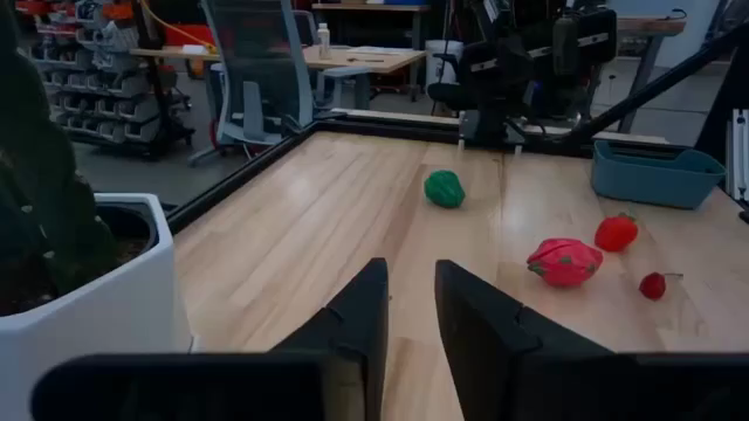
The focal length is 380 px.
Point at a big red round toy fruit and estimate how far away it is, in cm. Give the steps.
Position in the image: (565, 262)
Endpoints: (549, 282), (579, 240)
Span in pixels = √((579 - 549)² + (282 - 240)²) = 52 px
Actual span ≈ 5.2 cm
Depth = focal length × actual span / span in pixels = 380 × 5.2 / 52 = 38.0 cm
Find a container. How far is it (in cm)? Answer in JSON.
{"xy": [672, 180], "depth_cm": 52.4}
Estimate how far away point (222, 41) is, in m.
1.69
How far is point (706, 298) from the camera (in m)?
0.38
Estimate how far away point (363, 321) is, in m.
0.07
